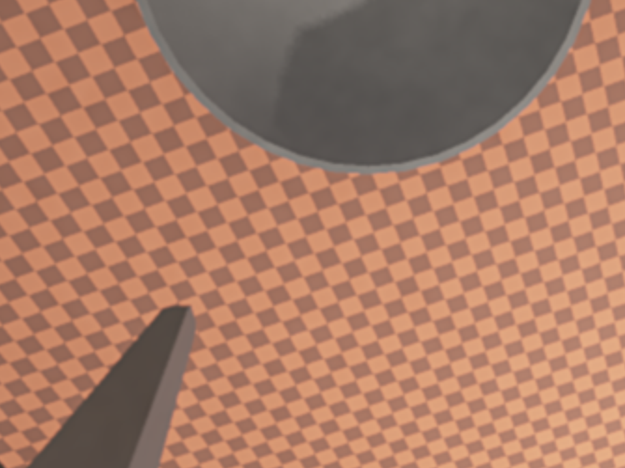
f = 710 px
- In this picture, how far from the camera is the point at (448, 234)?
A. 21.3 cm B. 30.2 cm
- B
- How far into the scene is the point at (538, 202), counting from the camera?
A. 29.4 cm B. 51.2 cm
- A
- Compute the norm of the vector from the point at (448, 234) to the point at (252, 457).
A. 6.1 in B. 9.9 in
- A
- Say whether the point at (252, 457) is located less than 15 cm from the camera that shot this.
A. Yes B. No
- B
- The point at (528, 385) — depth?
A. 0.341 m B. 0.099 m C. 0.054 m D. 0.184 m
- A
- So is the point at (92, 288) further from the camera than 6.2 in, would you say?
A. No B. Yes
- B
